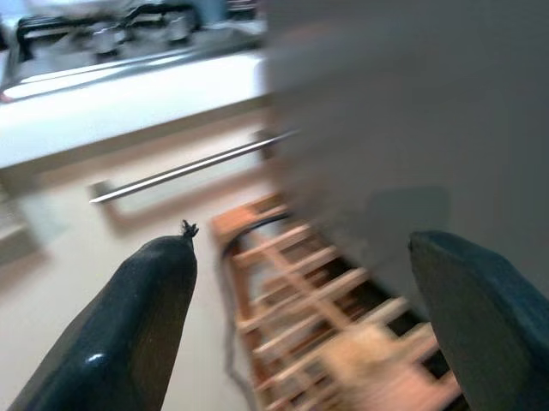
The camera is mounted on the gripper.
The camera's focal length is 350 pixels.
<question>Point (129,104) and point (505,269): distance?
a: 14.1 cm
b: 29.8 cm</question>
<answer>b</answer>
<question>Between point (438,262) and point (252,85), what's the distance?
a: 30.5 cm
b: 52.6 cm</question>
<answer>a</answer>
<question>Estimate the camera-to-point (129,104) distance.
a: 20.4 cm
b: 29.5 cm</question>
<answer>b</answer>
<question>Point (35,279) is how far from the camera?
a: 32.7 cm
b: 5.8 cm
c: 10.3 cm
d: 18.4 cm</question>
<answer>a</answer>
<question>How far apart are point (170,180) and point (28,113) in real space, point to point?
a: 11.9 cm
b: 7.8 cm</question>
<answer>a</answer>
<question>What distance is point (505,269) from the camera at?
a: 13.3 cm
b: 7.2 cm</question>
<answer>b</answer>
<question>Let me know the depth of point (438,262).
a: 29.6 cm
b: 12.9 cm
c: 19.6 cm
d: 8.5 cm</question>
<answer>d</answer>
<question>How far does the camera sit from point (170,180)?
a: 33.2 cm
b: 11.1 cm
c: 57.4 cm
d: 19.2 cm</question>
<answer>a</answer>
